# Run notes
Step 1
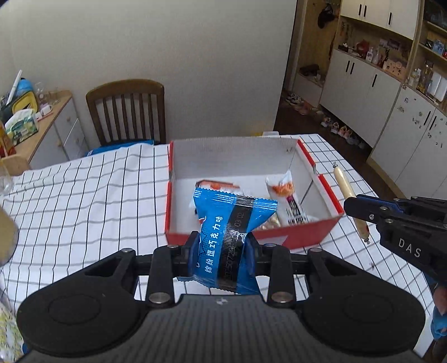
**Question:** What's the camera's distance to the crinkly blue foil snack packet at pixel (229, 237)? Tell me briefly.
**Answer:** I'd estimate 13.4 cm.

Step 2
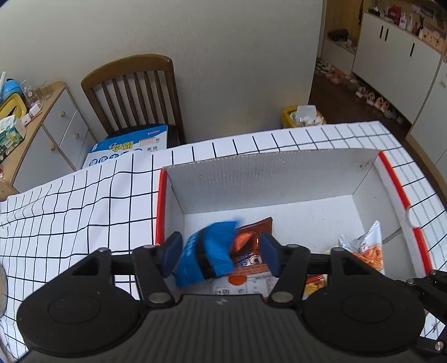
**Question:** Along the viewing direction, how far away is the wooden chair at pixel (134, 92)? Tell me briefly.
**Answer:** Roughly 83.8 cm.

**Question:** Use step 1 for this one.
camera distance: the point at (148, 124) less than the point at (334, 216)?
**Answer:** No

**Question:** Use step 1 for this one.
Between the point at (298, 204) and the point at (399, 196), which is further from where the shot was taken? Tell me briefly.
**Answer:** It's the point at (399, 196).

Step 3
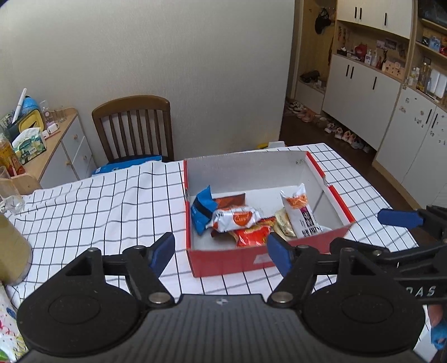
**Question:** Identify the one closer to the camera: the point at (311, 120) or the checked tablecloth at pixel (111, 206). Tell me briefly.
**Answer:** Looks like the checked tablecloth at pixel (111, 206).

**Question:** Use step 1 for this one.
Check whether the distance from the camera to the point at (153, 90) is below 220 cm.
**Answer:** Yes

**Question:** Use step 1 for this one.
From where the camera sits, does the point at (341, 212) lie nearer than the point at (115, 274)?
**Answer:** No

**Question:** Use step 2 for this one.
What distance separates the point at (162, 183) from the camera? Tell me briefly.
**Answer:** Close to 20.5 cm.

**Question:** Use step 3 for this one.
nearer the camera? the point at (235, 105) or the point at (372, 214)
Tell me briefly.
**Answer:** The point at (372, 214) sits closer.

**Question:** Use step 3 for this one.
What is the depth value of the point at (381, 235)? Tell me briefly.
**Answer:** 38.6 cm or so.

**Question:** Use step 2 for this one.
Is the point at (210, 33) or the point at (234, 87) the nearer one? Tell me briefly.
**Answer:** The point at (210, 33), it seems.

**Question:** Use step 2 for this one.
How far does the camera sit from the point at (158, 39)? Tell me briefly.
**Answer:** 68.7 cm or so.

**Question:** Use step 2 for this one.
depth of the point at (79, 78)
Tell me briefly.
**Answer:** 69.4 cm or so.

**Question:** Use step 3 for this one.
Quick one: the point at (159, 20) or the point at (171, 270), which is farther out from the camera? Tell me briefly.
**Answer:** I'd go with the point at (159, 20).

